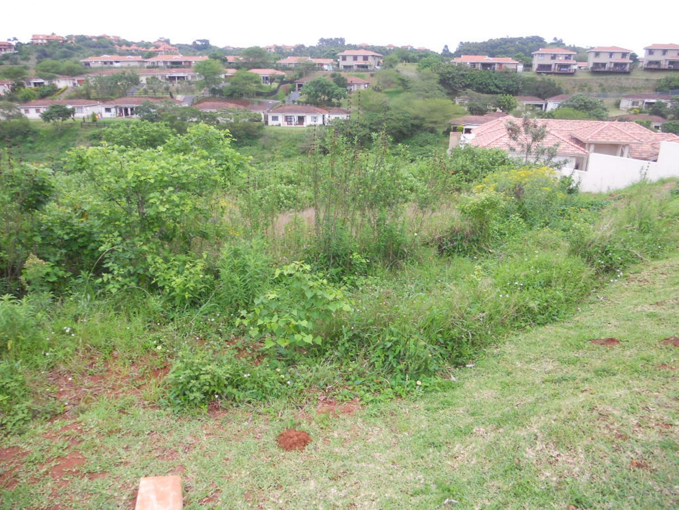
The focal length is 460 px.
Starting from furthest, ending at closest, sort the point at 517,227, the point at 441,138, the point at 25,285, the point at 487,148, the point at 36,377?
the point at 441,138 > the point at 487,148 > the point at 517,227 > the point at 25,285 > the point at 36,377

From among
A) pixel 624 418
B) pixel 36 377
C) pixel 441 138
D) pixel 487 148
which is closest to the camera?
pixel 624 418

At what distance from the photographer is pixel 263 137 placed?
1431 inches

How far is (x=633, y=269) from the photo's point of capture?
5719 mm

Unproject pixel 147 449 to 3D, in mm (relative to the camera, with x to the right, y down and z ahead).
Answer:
(-1199, 1212, 2871)

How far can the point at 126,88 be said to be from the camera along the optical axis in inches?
1946

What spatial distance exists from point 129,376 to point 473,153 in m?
14.0

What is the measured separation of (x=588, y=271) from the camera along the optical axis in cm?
545

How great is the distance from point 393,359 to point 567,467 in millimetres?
1509

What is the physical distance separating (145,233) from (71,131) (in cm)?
3831

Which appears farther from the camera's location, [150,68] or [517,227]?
[150,68]

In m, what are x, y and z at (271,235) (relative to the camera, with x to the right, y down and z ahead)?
(-0.86, -0.24, 5.82)

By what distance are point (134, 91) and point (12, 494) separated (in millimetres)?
55093

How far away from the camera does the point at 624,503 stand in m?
2.35

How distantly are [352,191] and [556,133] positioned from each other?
1902cm

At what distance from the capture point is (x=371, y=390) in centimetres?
357

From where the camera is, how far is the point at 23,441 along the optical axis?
2896 mm

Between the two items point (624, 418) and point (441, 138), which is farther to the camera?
point (441, 138)

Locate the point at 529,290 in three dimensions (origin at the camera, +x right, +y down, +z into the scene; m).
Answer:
(2.06, 0.39, 5.00)

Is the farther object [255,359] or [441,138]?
[441,138]

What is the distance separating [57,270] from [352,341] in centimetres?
302

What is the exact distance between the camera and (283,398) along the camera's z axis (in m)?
3.44

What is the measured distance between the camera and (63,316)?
418cm
